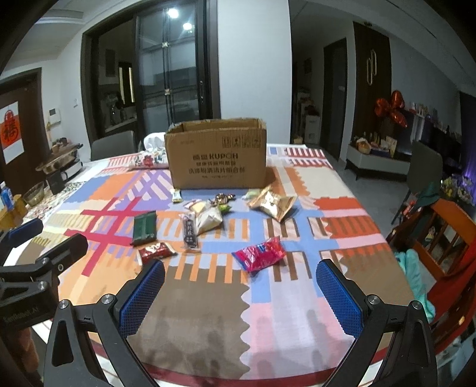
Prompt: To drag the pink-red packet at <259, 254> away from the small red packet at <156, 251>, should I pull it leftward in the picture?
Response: no

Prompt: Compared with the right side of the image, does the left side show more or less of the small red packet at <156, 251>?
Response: more

